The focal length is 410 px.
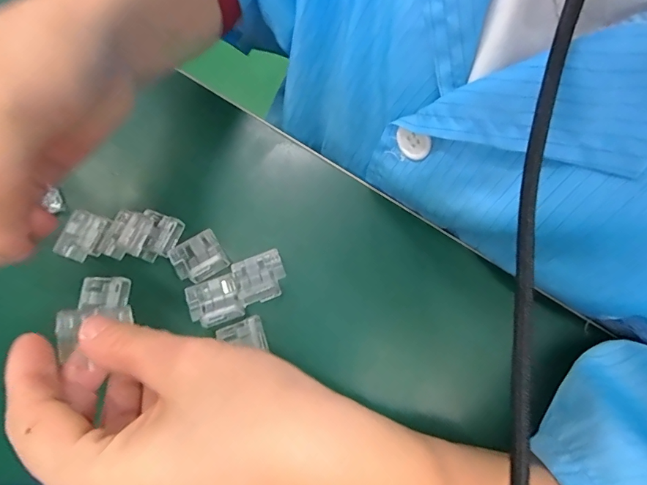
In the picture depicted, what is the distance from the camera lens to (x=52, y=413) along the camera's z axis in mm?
135

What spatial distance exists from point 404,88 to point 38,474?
20.1 cm

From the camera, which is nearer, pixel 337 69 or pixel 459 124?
pixel 459 124

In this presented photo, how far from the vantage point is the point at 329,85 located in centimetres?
24.1

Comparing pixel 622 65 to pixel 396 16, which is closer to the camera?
pixel 622 65

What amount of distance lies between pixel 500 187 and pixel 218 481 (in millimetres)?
157

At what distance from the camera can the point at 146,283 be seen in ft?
0.802

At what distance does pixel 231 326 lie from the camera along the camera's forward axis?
0.232m

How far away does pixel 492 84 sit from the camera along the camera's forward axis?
0.160 m

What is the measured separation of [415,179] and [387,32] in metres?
0.071

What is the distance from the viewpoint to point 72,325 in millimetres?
164

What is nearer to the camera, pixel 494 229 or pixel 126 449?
pixel 126 449

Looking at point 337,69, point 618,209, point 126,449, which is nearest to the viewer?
point 126,449

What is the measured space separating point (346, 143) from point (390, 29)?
0.083 meters

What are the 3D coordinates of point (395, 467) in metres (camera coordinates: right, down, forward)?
(0.024, 0.075, 0.135)

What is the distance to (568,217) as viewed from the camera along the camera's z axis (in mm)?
157

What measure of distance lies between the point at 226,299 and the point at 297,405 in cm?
10.5

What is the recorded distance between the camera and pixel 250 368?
14.2 centimetres

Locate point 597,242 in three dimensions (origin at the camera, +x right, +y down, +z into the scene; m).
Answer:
(0.109, 0.000, 0.157)

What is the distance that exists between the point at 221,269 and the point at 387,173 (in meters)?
0.111

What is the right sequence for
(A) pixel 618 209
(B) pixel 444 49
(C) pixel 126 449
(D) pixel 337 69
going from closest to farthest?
1. (C) pixel 126 449
2. (A) pixel 618 209
3. (B) pixel 444 49
4. (D) pixel 337 69

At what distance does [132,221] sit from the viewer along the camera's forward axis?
0.779 feet

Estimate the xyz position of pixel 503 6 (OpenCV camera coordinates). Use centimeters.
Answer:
(6.9, -9.0, 15.3)
